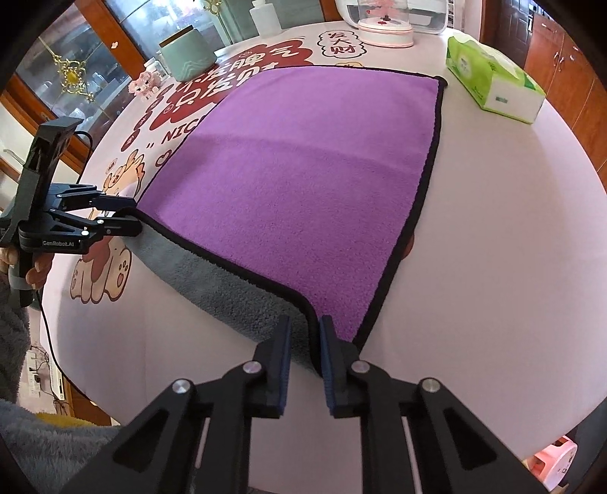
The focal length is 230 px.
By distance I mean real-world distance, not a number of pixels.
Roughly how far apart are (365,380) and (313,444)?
93 millimetres

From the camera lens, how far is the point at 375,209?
0.518 ft

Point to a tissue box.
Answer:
(493,79)

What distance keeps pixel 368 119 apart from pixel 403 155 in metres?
0.06

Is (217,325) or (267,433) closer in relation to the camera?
(267,433)

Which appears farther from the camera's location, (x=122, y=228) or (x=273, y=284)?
(x=122, y=228)

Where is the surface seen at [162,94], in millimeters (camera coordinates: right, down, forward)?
(-368, -435, 401)

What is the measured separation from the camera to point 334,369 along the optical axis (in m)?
0.08

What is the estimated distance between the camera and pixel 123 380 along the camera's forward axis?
16.4cm

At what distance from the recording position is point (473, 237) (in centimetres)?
13.7

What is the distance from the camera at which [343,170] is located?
6.88 inches

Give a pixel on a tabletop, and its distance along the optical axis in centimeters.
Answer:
(493, 247), 13.1 centimeters

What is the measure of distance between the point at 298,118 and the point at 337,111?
4.1 cm

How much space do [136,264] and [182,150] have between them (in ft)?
0.50

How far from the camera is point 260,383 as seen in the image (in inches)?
2.91

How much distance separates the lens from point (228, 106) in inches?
10.02

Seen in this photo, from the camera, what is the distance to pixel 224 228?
182 millimetres

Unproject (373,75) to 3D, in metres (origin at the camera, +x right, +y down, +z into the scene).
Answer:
(0.089, -0.239, 0.217)

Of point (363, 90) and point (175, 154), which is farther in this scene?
point (175, 154)
